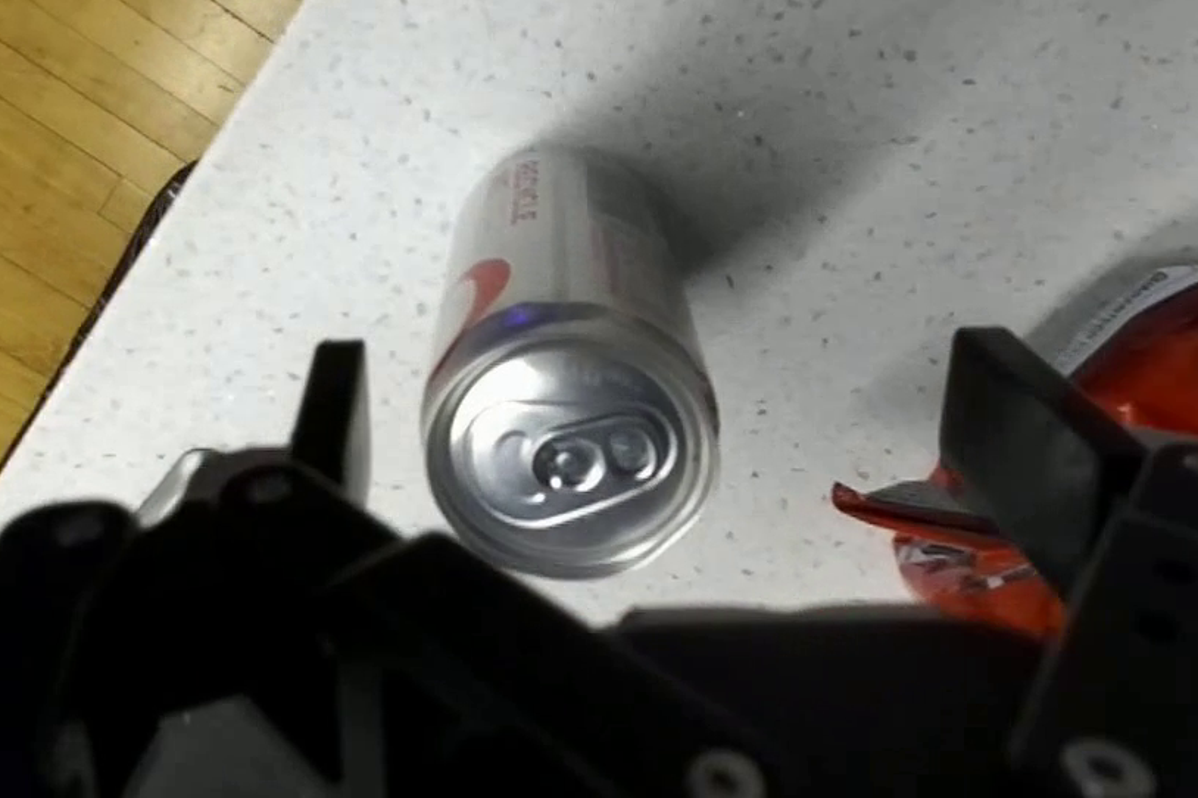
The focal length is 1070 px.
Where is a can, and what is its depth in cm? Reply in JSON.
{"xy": [567, 410], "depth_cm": 19.4}
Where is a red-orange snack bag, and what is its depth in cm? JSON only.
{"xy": [1161, 358], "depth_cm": 24.8}
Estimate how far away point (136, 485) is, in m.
0.335
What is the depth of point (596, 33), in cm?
27.0
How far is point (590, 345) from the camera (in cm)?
18.9
